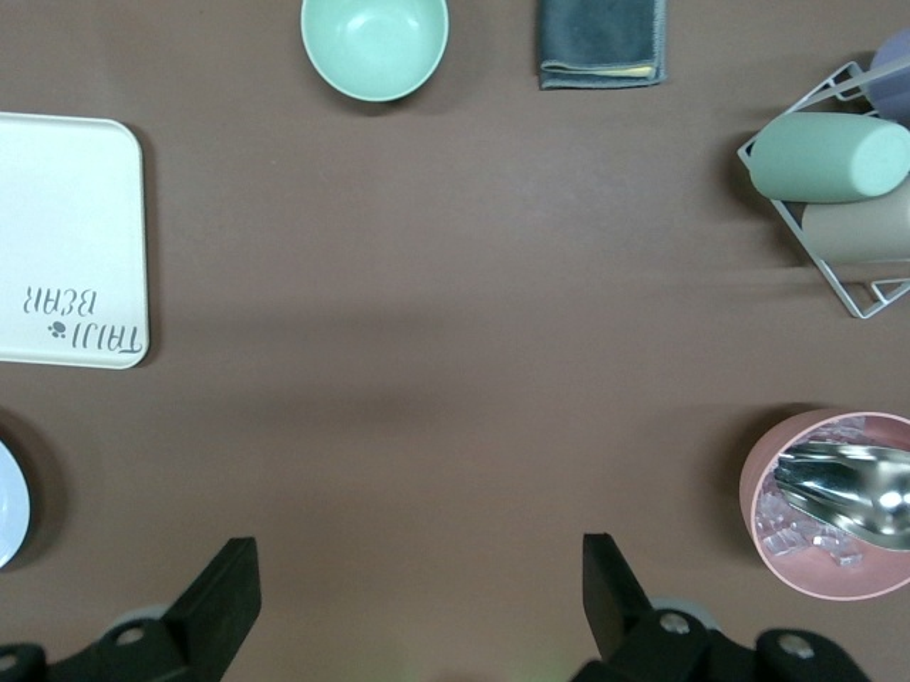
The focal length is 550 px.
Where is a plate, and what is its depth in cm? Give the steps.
Pixel: (74, 301)
Endpoints: (74, 118), (74, 364)
Size in pixels = 364 − 118 = 246 px
Real size ≈ 26.6 cm
Distance = focal length × real size ÷ size in pixels = 550 × 26.6 ÷ 246 = 59.5 cm
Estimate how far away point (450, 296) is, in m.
0.594
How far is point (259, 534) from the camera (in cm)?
65.2
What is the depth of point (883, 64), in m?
0.484
